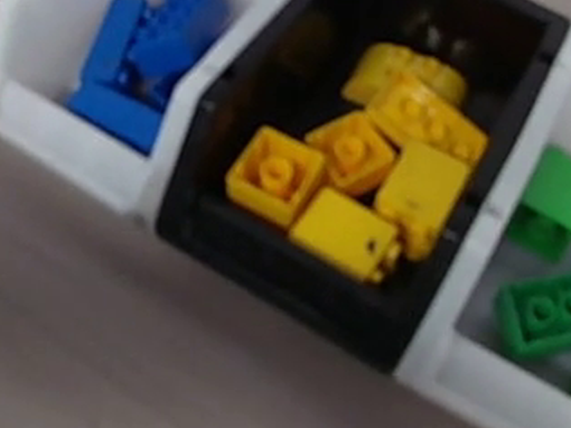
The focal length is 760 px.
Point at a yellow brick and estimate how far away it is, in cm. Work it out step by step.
Location: (355, 239)
Edge pixels: (306, 210), (395, 263)
Span in the image = √((395 − 306)² + (263 − 210)²) = 104 px
Actual span ≈ 4.5 cm
Distance from the camera = focal length × actual span / span in the image = 760 × 4.5 / 104 = 32.9 cm
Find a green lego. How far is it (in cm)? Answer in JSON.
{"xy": [555, 204], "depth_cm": 32.5}
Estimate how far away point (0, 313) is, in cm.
34.2
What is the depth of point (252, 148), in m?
0.34
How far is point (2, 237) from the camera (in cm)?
36.6
